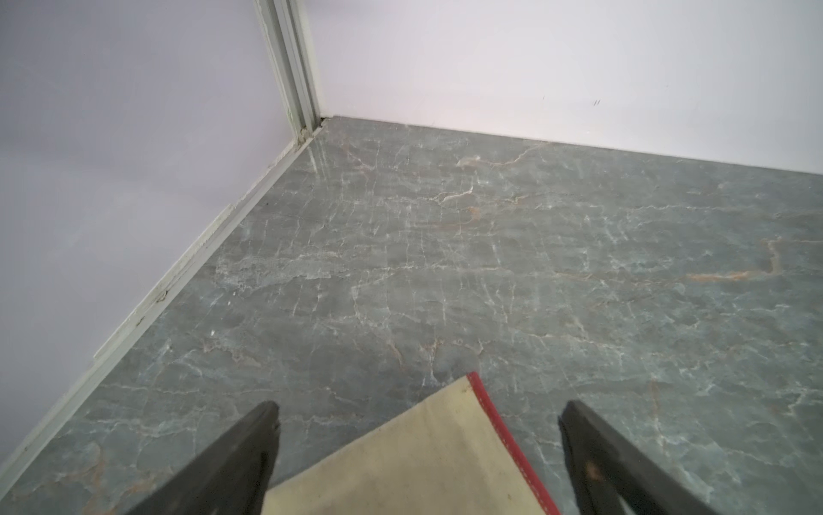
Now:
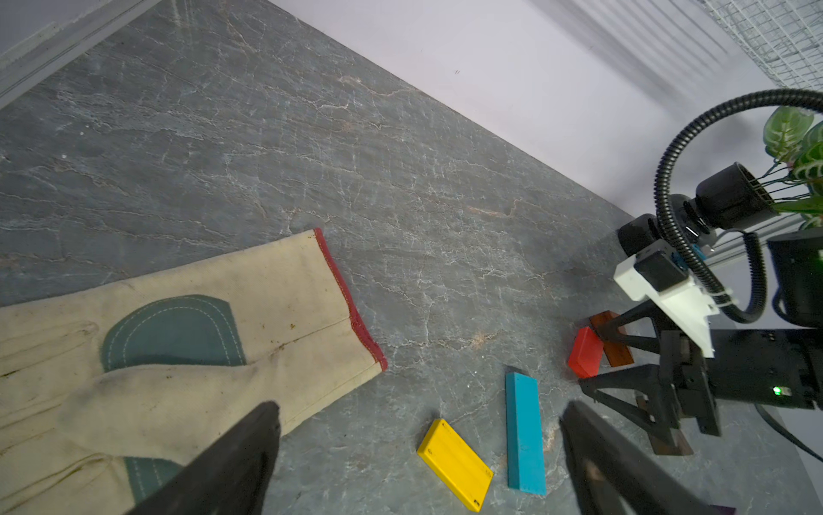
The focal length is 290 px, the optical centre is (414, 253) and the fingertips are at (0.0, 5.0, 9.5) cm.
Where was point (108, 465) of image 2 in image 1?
out of view
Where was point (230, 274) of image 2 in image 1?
[367, 478]
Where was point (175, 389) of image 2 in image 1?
out of view
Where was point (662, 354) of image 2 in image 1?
out of view
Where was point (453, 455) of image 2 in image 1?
out of view
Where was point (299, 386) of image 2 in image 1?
out of view
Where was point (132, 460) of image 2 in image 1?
out of view
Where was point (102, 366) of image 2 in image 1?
out of view
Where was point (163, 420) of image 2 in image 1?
out of view
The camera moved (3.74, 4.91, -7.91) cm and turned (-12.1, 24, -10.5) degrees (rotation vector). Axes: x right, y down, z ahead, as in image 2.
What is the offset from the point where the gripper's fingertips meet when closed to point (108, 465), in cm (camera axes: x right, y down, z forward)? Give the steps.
Match in image 1: out of view, so can't triangulate
Depth by eye ≈ 14.9 cm
Right of the camera ≈ -15.9 cm
Down from the camera ≈ 10.2 cm
Offset = (right, down, depth) - fingertips = (-15.9, 10.2, 14.9) - (0.0, 5.0, 9.5) = (-15.9, 5.2, 5.4) cm
Is that point where the fingertips would close? no
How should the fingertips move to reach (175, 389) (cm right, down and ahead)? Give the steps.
Match in image 1: out of view, so can't triangulate
Depth by eye ≈ 16.6 cm
Right of the camera ≈ -13.8 cm
Down from the camera ≈ 7.3 cm
Offset = (right, down, depth) - fingertips = (-13.8, 7.3, 16.6) - (0.0, 5.0, 9.5) = (-13.8, 2.3, 7.1) cm
Is that point where the fingertips would close? no
